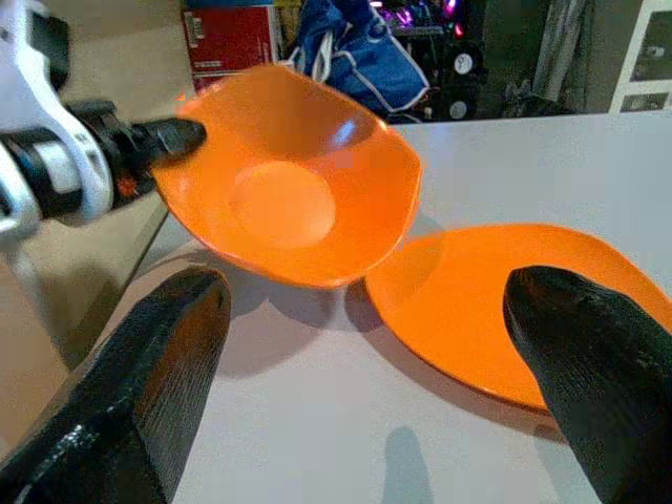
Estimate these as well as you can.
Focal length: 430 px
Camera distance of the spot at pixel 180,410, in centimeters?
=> The depth is 7.2 centimeters.
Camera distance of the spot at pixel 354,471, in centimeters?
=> The depth is 21.6 centimeters.
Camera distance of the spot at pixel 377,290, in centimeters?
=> The depth is 33.2 centimeters.
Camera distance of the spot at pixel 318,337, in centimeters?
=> The depth is 30.4 centimeters.
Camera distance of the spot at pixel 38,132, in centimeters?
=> The depth is 21.5 centimeters.
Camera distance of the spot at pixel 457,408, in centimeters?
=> The depth is 24.7 centimeters.
